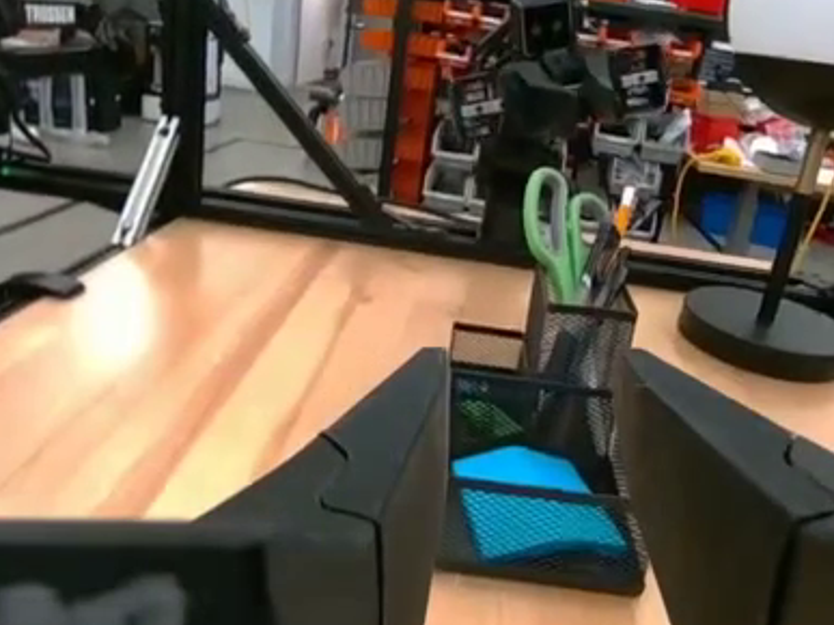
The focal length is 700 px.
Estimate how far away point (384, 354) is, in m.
0.52
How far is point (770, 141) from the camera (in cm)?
245.8
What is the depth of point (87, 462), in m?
0.36
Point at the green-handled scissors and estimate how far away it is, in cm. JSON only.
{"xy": [557, 244], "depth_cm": 46.8}
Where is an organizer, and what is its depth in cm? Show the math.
Pixel: (537, 511)
Edge pixels: (540, 582), (557, 305)
Span in pixels = √((557 − 540)² + (582 − 305)²) = 278 px
Actual span ≈ 14.7 cm
Depth = focal length × actual span / span in pixels = 700 × 14.7 / 278 = 37.0 cm
